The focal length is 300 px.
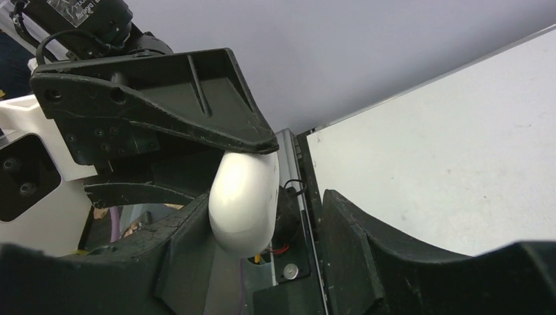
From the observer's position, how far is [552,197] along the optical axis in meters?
0.443

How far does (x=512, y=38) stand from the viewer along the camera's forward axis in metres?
0.668

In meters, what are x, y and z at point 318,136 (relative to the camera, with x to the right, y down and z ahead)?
(0.099, -0.052, 0.742)

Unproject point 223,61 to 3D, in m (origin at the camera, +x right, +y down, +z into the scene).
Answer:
(-0.032, -0.055, 0.172)

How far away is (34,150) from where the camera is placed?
175 mm

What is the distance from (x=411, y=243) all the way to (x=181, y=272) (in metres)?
0.064

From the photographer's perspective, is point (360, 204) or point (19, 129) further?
point (360, 204)

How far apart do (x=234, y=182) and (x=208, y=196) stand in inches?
0.62

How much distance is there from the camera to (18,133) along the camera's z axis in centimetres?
17.1

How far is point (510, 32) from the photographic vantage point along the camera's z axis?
2.154ft

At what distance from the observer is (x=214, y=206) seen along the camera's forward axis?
0.397 feet

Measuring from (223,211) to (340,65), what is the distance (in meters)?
0.621

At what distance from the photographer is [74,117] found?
0.502 ft

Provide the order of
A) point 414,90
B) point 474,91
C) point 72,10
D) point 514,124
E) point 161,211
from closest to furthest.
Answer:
point 72,10 → point 514,124 → point 474,91 → point 414,90 → point 161,211

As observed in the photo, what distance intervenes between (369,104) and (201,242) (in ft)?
2.362

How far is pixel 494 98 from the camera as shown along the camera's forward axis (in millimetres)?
579

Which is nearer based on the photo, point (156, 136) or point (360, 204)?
point (156, 136)

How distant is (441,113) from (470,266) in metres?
0.659

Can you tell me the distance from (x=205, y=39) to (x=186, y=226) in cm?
58.0

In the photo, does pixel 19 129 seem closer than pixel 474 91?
Yes

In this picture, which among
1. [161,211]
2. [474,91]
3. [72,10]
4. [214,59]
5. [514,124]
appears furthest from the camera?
[161,211]

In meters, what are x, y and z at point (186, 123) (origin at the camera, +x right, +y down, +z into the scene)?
(-0.042, -0.016, 0.138)

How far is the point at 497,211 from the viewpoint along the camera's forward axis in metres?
0.467
